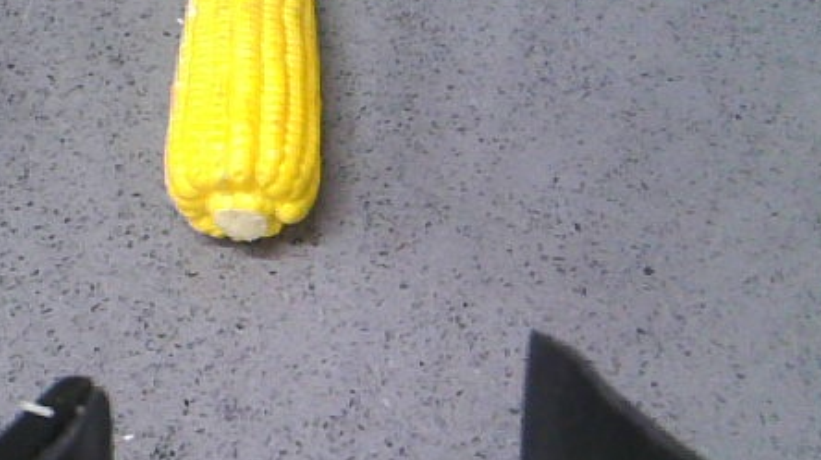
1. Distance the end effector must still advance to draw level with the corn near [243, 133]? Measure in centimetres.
17
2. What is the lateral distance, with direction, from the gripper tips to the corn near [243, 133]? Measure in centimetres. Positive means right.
-2
